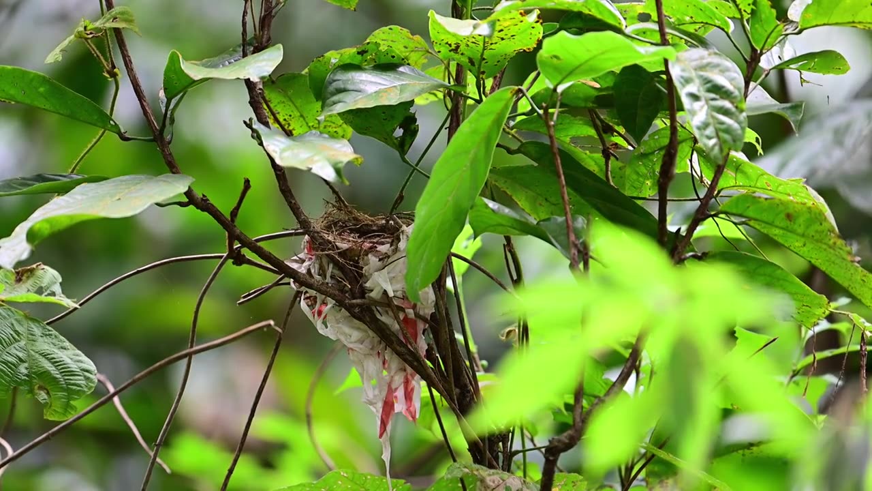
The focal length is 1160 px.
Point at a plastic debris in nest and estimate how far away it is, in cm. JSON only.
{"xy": [379, 282], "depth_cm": 72.5}
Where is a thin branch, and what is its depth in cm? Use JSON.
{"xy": [187, 369], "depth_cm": 79.3}
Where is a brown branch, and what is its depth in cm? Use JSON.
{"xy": [261, 390], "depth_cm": 76.6}
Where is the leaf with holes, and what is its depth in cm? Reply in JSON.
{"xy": [454, 189], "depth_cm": 64.3}
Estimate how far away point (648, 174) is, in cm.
79.5
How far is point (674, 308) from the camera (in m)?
0.460
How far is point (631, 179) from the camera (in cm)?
79.7
